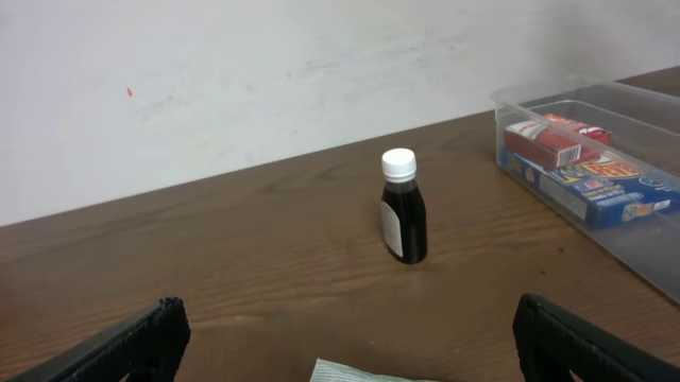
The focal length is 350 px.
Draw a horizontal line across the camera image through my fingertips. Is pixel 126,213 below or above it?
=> Above.
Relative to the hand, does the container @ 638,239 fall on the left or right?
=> right
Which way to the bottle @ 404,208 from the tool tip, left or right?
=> right
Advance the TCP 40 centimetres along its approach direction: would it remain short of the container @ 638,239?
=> No.
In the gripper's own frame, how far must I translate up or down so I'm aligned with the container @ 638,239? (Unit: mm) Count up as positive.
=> -86
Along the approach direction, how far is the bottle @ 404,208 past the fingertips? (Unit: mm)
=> 204
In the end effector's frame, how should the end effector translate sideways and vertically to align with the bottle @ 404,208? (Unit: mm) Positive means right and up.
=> 56, -80
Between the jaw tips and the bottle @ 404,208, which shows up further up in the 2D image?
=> The bottle @ 404,208.
